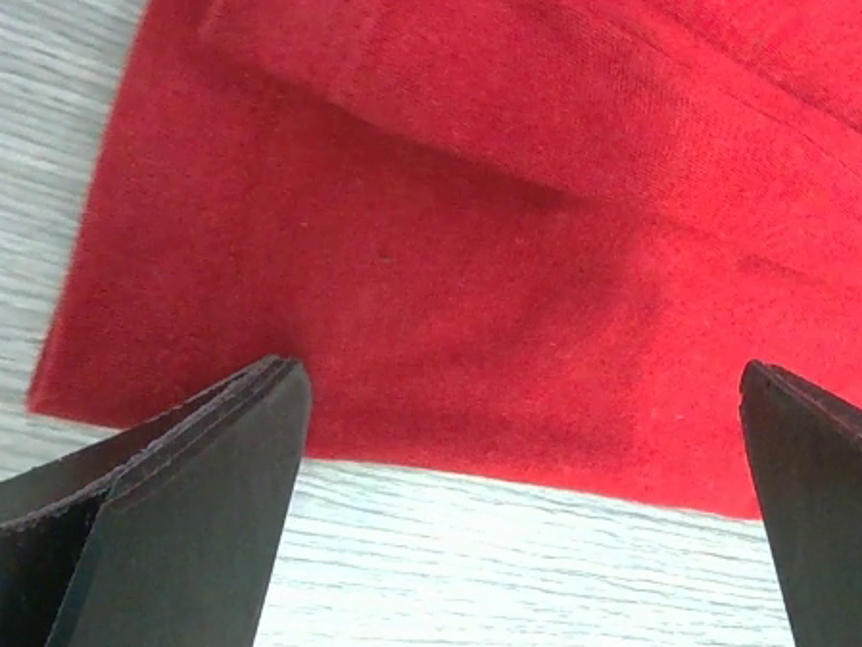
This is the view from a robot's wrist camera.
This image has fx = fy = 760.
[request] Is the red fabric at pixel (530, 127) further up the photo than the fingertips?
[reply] yes
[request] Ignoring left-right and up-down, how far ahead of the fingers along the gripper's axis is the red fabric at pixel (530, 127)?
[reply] ~4.8 cm
